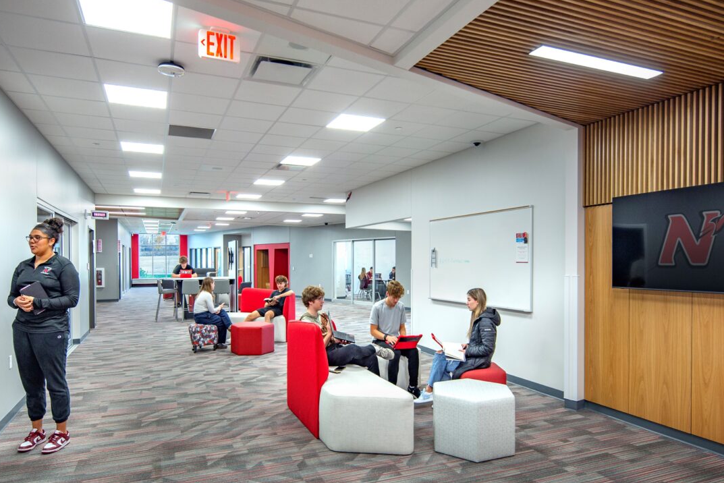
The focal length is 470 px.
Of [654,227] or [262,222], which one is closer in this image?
[654,227]

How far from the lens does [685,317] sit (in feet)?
13.6

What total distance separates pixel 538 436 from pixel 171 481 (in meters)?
2.99

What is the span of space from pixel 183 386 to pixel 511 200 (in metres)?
4.70

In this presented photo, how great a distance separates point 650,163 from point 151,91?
4.81m

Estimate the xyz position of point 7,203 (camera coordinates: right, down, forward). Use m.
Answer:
(-3.31, -0.36, 4.37)

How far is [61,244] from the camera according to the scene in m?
7.49

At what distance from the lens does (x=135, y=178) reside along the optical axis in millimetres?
9685

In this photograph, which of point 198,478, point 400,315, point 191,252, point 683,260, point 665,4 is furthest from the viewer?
point 191,252

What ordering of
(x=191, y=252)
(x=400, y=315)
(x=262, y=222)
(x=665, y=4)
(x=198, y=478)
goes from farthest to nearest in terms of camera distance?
1. (x=191, y=252)
2. (x=262, y=222)
3. (x=400, y=315)
4. (x=198, y=478)
5. (x=665, y=4)

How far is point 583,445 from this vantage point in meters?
4.00

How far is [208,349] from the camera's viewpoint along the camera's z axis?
8.24 metres

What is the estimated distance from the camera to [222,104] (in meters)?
5.04

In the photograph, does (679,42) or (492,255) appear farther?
(492,255)

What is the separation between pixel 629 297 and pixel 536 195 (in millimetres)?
1611

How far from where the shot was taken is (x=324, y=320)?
4.74m

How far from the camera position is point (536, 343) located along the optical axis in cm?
562

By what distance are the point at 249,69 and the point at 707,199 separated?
3957 millimetres

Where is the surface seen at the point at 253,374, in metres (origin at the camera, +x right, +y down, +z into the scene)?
(-1.47, 1.79, 6.43)

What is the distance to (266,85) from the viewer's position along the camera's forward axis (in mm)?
4450

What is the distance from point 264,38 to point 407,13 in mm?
1126

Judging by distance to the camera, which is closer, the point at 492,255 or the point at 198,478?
the point at 198,478

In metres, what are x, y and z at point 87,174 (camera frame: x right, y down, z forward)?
(-5.38, -1.32, 9.21)
